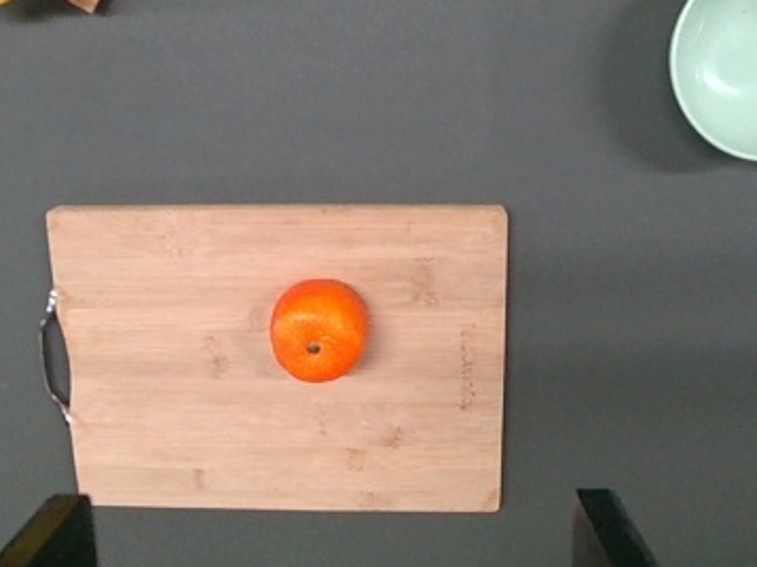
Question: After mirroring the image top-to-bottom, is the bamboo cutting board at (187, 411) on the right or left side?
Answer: Left

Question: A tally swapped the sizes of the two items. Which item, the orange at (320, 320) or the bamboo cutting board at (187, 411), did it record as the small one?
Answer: The bamboo cutting board

